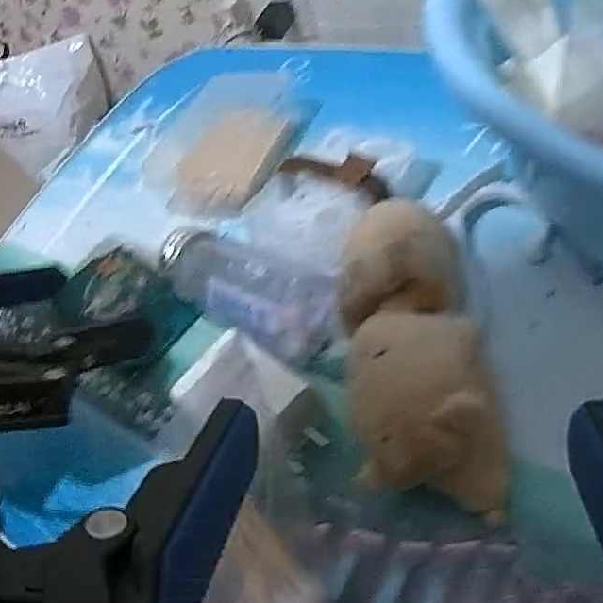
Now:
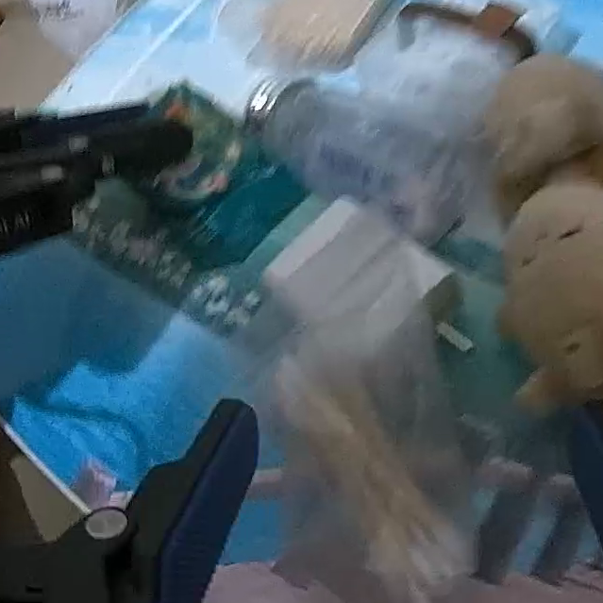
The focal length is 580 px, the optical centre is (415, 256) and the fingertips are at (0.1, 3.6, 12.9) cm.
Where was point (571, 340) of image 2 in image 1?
[383, 434]
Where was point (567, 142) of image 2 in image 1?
[388, 279]
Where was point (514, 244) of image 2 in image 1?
[350, 362]
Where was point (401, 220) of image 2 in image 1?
[272, 345]
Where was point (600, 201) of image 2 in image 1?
[407, 325]
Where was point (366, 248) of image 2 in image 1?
[234, 370]
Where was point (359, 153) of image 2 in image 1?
[242, 292]
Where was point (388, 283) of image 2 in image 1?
[249, 397]
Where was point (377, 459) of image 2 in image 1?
[251, 529]
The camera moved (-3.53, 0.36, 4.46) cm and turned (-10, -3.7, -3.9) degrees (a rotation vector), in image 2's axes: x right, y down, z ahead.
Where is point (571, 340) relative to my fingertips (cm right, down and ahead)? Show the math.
Same point in image 1: (383, 434)
Lens distortion: small
Without the rotation = (383, 434) rotated by (10, 3.7, 3.9) degrees = (413, 326)
Disparity in x = 413 - 571 = -158 px
Pixels from centre = 413 - 415 = -2 px
Depth = (focal length × move right - pixels from centre × move ahead) / disparity = (580 × (-3.53) - (-2) × 4.46) / (-158) = (-2047.4 - (-8.92)) / (-158) = -2038.48 / (-158) = 12.9 cm
Right of the camera = (x - centre x) × depth / focal length = (571 - 415) × 12.9 / 580 = 3.5 cm
Down from the camera = (y - centre y) × depth / focal length = (340 - 256) × 12.9 / 580 = 1.9 cm
From the fingertips = (right, down, depth) - fingertips = (3.5, 1.9, 12.9) - (0.1, 3.6, 12.9) = (3.4, -1.7, 0.0) cm
Would closing now pinch that exact spot? maybe
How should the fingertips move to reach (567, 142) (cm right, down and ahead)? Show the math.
Same point in image 1: (388, 279)
Lens distortion: small
Without the rotation = (388, 279) rotated by (10, 3.7, 3.9) degrees = (427, 177)
Disparity in x = 427 - 567 = -140 px
Pixels from centre = 427 - 415 = 12 px
Depth = (focal length × move right - pixels from centre × move ahead) / disparity = (580 × (-3.53) - 12 × 4.46) / (-140) = (-2047.4 - 53.52) / (-140) = -2100.92 / (-140) = 15.0 cm
Right of the camera ≈ 4.1 cm
Down from the camera ≈ -3.1 cm
From the fingertips = (right, down, depth) - fingertips = (4.1, -3.1, 15.0) - (0.1, 3.6, 12.9) = (4.0, -6.7, 2.1) cm
Would closing now pinch that exact spot? no
